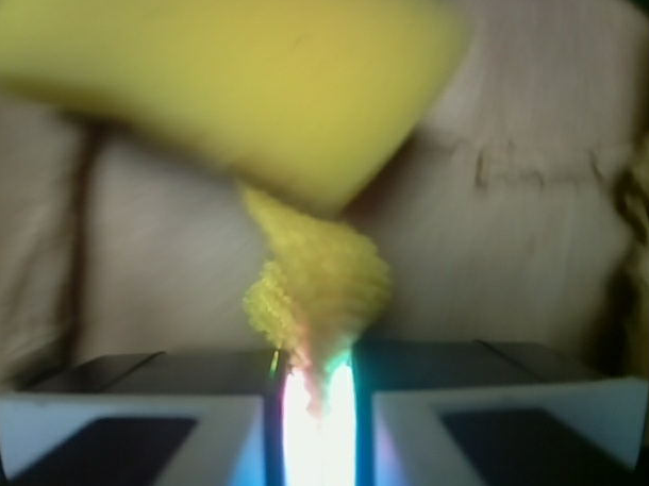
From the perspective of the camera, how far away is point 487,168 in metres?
0.081

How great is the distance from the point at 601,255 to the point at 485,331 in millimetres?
32

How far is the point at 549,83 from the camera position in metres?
0.080

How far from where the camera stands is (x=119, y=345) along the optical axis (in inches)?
3.25

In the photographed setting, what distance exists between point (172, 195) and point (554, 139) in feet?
0.298

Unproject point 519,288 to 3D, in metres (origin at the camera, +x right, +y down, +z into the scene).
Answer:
(0.044, 0.010, 0.079)

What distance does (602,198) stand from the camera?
0.079m

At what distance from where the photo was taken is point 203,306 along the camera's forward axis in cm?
8.2

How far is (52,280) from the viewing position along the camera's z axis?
0.085 metres

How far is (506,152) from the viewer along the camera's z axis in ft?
0.264

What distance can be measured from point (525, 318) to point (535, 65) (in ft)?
0.192

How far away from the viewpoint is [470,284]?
0.080 metres

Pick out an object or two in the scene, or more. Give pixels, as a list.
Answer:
- cloth (316, 287)
- sponge (225, 84)

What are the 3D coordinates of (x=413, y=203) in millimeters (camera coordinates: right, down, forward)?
(20, -9, 82)

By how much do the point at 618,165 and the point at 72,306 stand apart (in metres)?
0.137
